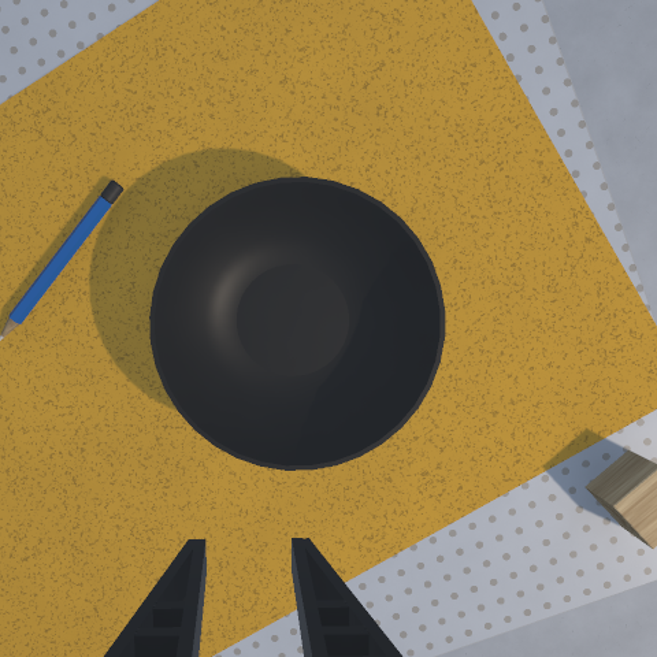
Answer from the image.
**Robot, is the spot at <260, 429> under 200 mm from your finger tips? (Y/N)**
N

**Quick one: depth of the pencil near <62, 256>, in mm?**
~444 mm

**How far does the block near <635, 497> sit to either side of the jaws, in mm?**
240 mm to the right

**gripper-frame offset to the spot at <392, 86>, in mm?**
95 mm to the right / 146 mm up / 344 mm forward

